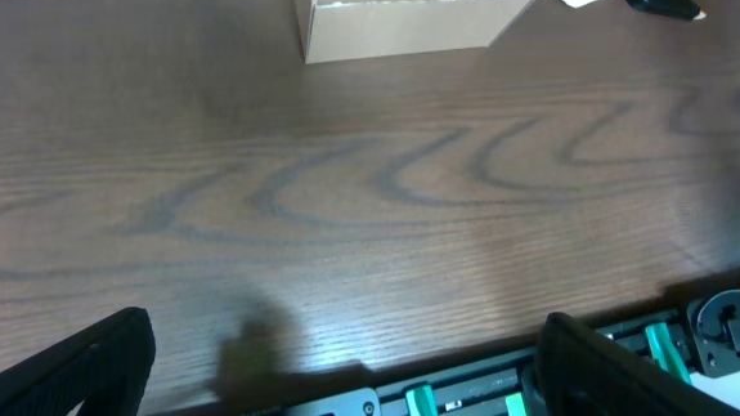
Prompt: What is the remaining forward travel for the fingers to reach the box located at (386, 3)? Use a full sentence.
Response: Depth-wise, along the approach, the box lies in front of the fingers by 26.6 centimeters.

Prompt: wrist view, how much up or down to line the jaws with the box? Use a full sentence.
Response: In gripper coordinates, the vertical delta from the gripper's pointing axis to the box is 5.7 centimeters up.

Prompt: Operator check: the box left or right of TCP? Use a full sentence.
Response: Horizontally, the box is offset from the gripper to the right.

